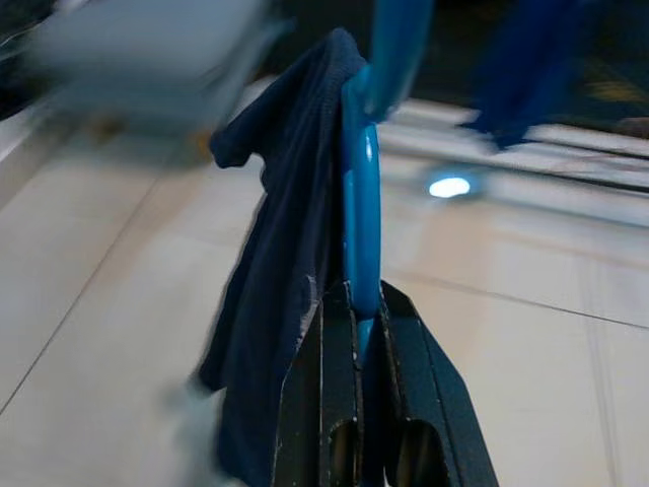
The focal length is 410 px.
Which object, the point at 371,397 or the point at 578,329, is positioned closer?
the point at 371,397

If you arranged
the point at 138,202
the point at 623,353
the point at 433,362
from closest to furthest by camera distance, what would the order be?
the point at 433,362
the point at 623,353
the point at 138,202

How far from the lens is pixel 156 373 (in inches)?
31.54

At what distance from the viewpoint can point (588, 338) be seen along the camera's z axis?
807 mm

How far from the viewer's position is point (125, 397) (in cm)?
78.1

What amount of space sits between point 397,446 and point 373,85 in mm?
62

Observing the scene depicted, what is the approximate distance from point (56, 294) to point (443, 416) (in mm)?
1014

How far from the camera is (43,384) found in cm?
78.6

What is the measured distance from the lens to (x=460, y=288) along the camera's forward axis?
0.854m

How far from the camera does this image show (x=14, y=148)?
3.371ft

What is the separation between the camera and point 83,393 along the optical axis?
2.568 feet

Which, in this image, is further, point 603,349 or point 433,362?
point 603,349

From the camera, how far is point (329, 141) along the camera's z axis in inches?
4.56

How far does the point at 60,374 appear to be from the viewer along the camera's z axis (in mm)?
794

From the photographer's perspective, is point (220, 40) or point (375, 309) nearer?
point (375, 309)

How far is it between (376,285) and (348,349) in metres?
0.015

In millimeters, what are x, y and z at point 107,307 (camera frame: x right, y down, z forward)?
(-462, 156, 860)

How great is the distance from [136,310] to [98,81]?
1.621 feet

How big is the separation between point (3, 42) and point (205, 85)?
0.405 metres

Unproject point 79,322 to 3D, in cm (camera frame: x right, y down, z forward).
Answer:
(-51.3, 18.3, 84.4)

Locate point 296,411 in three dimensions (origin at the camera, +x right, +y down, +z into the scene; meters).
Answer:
(-0.005, 0.029, 0.066)

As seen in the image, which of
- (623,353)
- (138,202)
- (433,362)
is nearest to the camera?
(433,362)
